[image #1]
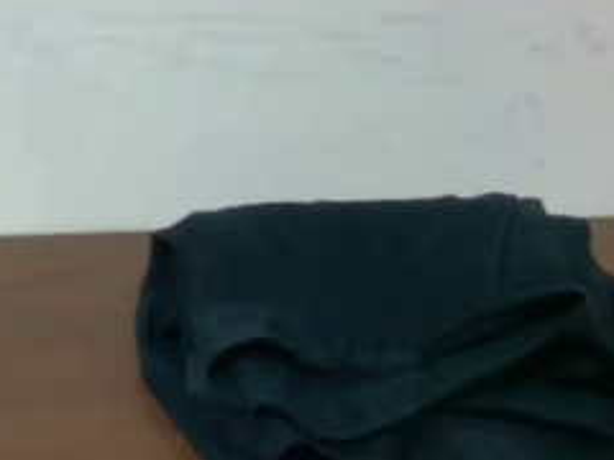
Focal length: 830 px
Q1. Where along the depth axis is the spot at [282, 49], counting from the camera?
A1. It's 0.581 m away.

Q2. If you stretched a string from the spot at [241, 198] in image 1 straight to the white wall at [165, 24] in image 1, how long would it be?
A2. About 0.137 m apart.

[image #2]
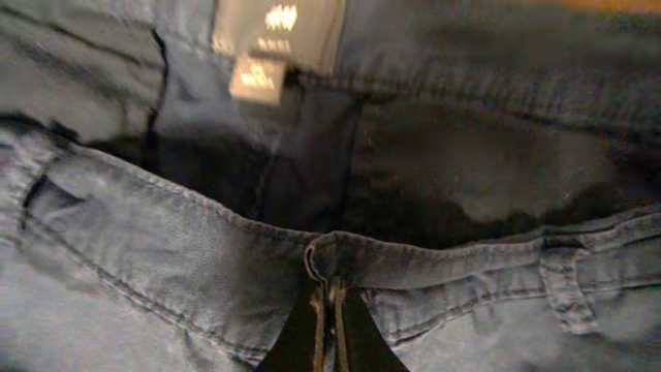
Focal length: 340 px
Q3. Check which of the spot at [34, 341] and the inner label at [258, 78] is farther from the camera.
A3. The spot at [34, 341], by depth.

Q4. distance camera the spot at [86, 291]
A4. Around 0.127 m.

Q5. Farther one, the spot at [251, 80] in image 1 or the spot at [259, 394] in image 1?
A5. The spot at [251, 80] in image 1, it's more distant.

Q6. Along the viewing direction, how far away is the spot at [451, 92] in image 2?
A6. It's roughly 0.120 m from the lens.

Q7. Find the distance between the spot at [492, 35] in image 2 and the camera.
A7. Approximately 0.117 m.

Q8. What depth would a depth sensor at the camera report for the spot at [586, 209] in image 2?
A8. 0.123 m from the camera.

